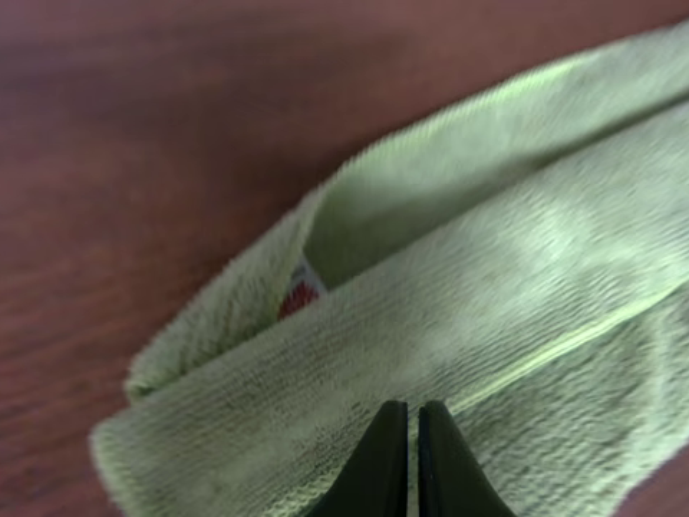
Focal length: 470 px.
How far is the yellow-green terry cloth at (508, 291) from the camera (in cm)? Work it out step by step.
True size ≈ 12.9 cm
Edge pixels: (378, 142), (659, 464)
Apparent size = √((659 - 378)² + (464 - 142)²) = 427 px
Depth = focal length × true size / apparent size = 470 × 12.9 / 427 = 14.2 cm
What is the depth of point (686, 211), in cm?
15.4
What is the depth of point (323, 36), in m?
0.18
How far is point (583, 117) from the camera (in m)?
0.18
